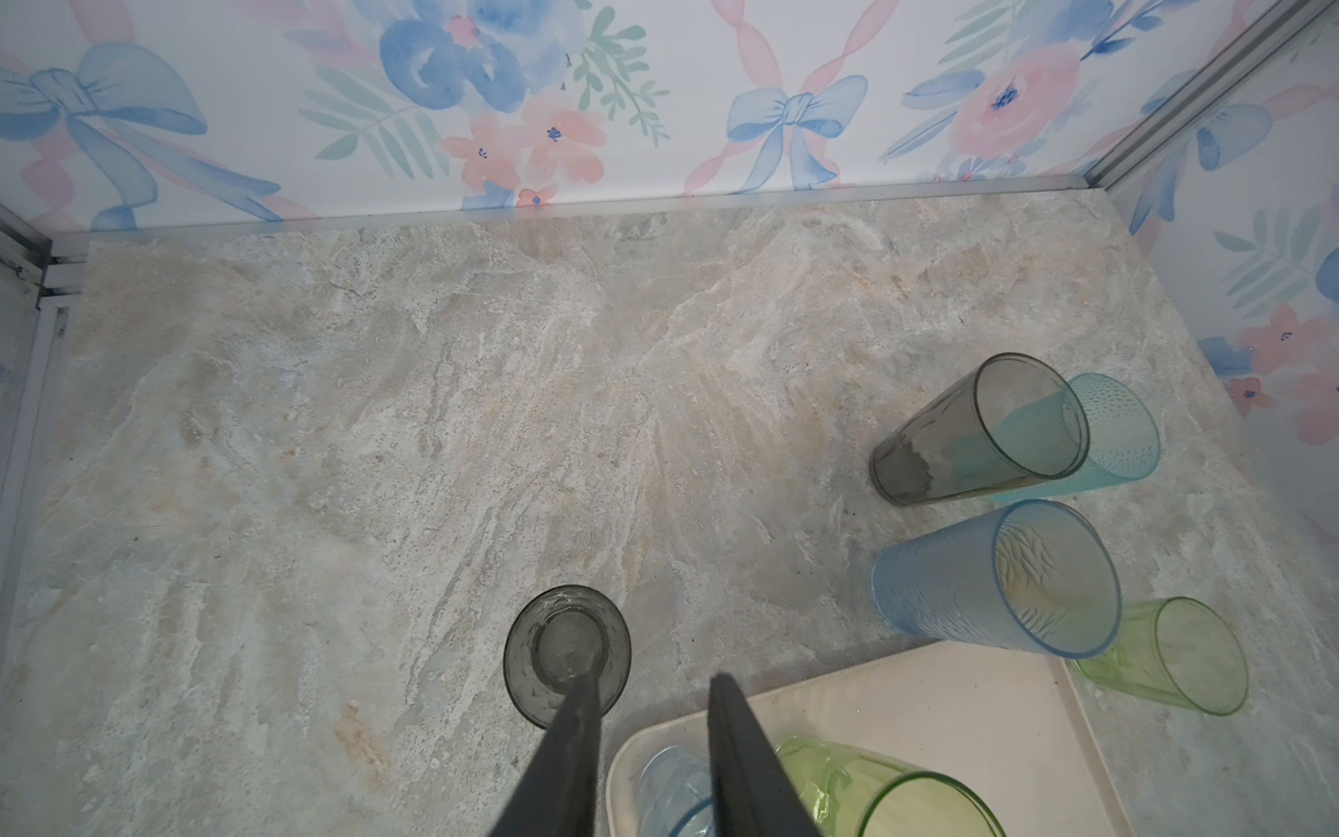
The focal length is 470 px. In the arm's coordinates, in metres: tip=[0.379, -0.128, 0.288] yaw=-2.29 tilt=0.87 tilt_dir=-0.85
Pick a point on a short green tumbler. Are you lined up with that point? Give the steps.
Short green tumbler: pixel (1155, 669)
Going straight down, the gripper lands at: (603, 651)
Error right in the image ≈ 0.393 m
Error up in the image ≈ -0.012 m
Image right, in the arm's axes = (cos(yaw), sin(yaw)) = (cos(-2.29), sin(-2.29)) = (-0.659, -0.752)
Image up, in the arm's axes = (-sin(yaw), cos(yaw)) = (0.752, -0.659)
Move = error right × image right + error up × image up = 0.393 × (-0.659, -0.752) + (-0.012) × (0.752, -0.659) = (-0.268, -0.288) m
Target = tip + move = (0.379, -0.128) + (-0.268, -0.288) = (0.111, -0.416) m
Distance to move = √((-0.268)² + (-0.288)²) = 0.393 m
Lined up (within 0.02 m)? 0.393 ≥ 0.02, so no
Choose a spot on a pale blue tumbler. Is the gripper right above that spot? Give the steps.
Pale blue tumbler: pixel (1123, 443)
Going straight down, the gripper lands at: (603, 651)
Error right in the image ≈ 0.380 m
Error up in the image ≈ 0.135 m
Image right, in the arm's axes = (cos(yaw), sin(yaw)) = (cos(-2.29), sin(-2.29)) = (-0.659, -0.752)
Image up, in the arm's axes = (-sin(yaw), cos(yaw)) = (0.752, -0.659)
Move = error right × image right + error up × image up = 0.380 × (-0.659, -0.752) + 0.135 × (0.752, -0.659) = (-0.149, -0.375) m
Target = tip + move = (0.379, -0.128) + (-0.149, -0.375) = (0.230, -0.503) m
Distance to move = √((-0.149)² + (-0.375)²) = 0.404 m
Lined up (within 0.02 m)? 0.404 ≥ 0.02, so no
